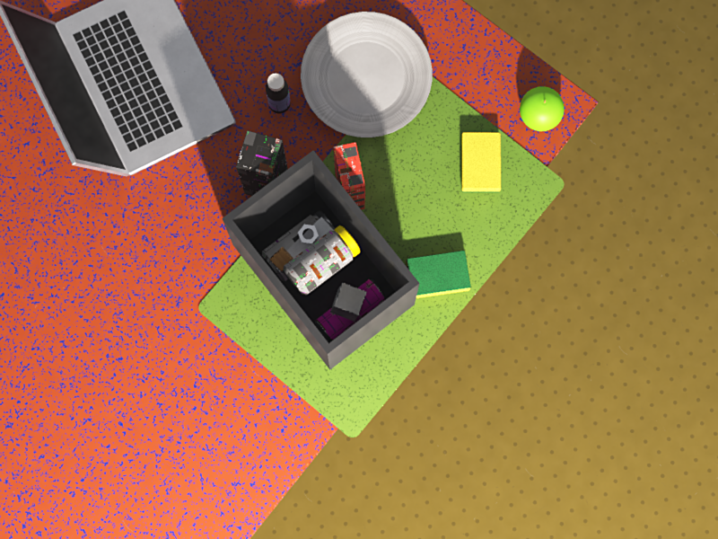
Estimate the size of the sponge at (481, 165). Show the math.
Real span ≈ 11.5 cm
Endpoints: (481, 132), (481, 191)
Span in pixels = 191 − 132 = 59 px
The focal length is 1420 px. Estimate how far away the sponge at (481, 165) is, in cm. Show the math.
Depth = focal length × real span / span in pixels = 1420 × 11.5 / 59 = 276.8 cm
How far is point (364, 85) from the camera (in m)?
2.730
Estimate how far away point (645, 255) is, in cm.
356.1
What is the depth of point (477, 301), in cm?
353.8
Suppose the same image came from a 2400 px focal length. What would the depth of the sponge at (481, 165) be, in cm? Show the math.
Depth = focal length × real span / span in pixels = 2400 × 11.5 / 59 = 467.8 cm
